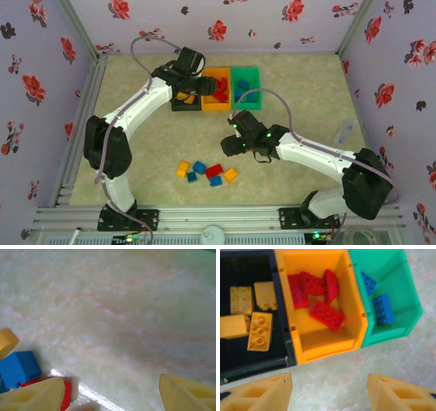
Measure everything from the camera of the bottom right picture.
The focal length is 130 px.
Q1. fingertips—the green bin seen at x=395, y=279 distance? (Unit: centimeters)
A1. I estimate 27.1 centimeters.

